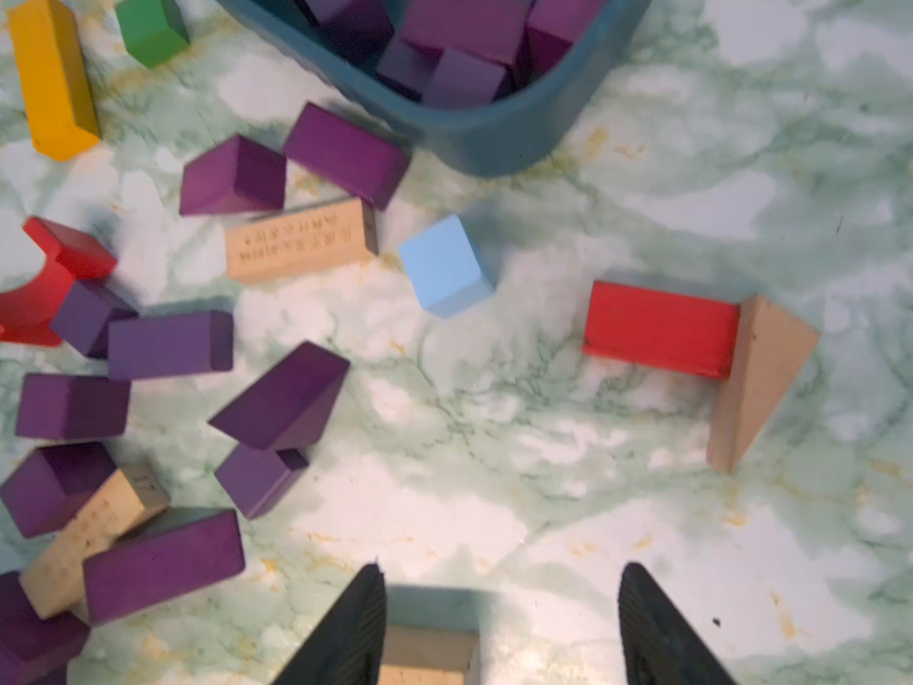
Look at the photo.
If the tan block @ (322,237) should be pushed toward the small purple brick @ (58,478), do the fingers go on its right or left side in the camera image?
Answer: right
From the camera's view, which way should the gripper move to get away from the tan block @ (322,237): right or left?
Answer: right
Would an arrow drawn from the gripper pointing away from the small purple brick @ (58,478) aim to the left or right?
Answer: right
